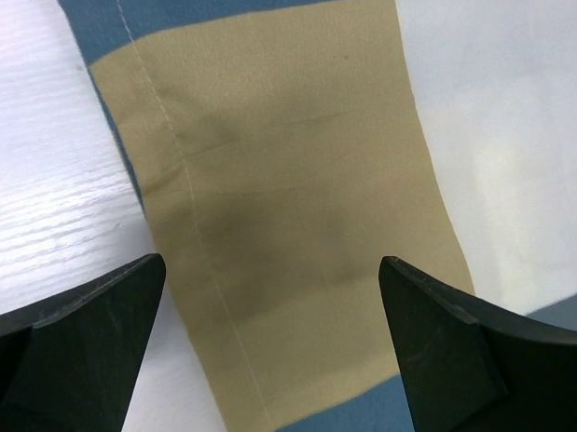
Quick one: point (352, 155) or point (512, 262), which is farther out from the camera?

Point (512, 262)

Measure how far point (543, 67) and point (522, 160) are from each other. A rough figure will do.

Roughly 5 centimeters

What depth would a depth sensor at the camera report for point (522, 160)? A rough figure will do.

Roughly 21 centimeters

In terms of distance from the camera, by what margin does point (392, 100) exceed point (47, 43)? A rough figure will do.

Roughly 4 centimeters

